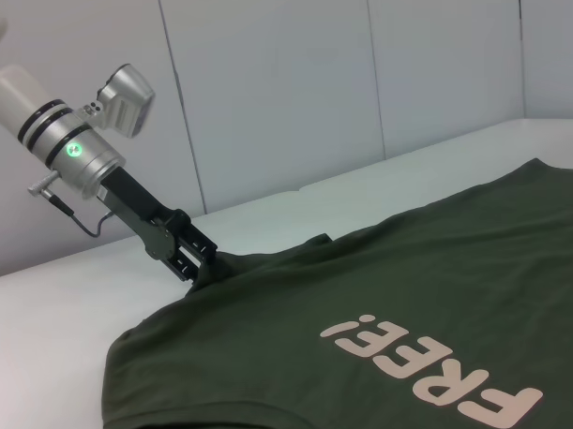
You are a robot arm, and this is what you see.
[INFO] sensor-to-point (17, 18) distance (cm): 79
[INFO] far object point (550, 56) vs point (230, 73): point (550, 56)
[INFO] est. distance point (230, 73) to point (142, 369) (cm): 60
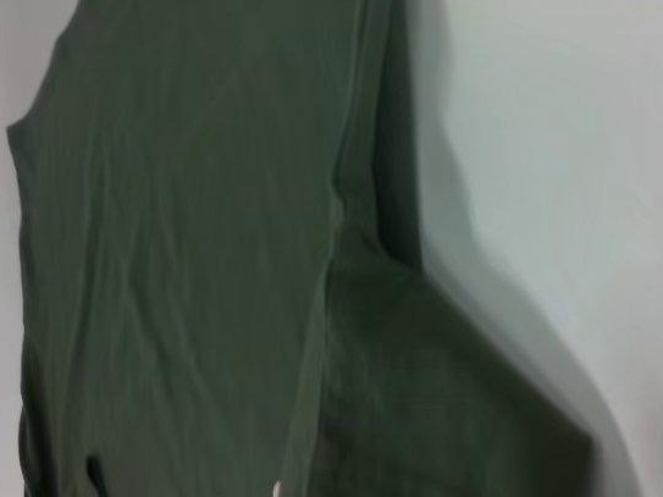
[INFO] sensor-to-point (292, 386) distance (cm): 33
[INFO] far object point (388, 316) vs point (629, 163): point (388, 316)
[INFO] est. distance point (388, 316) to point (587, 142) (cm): 8
